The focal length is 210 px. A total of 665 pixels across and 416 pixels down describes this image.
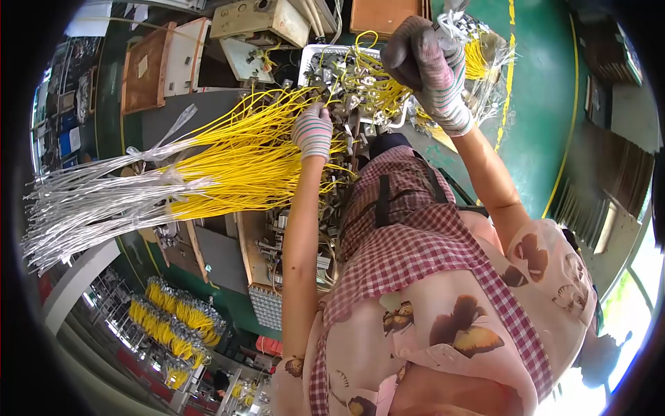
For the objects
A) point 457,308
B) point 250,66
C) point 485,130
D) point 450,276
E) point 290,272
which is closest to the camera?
point 457,308

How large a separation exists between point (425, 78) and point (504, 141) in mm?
1503

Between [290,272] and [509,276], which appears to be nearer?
[509,276]

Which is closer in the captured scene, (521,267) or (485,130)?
(521,267)

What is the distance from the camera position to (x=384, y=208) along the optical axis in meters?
0.435

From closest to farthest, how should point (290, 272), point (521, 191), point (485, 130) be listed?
point (290, 272)
point (485, 130)
point (521, 191)

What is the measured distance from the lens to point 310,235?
38.4 centimetres

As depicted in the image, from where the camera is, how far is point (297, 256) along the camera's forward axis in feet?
1.169

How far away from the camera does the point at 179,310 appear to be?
2.217 m

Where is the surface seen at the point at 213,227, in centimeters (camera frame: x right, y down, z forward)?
(-60.4, 11.8, 85.5)

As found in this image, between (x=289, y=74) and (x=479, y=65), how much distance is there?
47.55 inches

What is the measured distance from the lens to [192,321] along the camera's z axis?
213.5 centimetres

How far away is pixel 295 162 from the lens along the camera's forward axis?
1.485 ft

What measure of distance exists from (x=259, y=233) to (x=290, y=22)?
883mm

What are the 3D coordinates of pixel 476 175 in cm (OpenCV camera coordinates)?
(18.9, -3.8, 26.0)

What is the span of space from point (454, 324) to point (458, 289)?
0.121ft

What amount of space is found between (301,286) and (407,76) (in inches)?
12.95

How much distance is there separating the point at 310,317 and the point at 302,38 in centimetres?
112.3

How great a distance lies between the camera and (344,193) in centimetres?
66.4

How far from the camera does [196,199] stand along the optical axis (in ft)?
1.141

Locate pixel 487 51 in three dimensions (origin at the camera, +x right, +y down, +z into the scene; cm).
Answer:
(102.7, -107.2, 97.0)

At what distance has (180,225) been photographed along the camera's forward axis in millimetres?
894
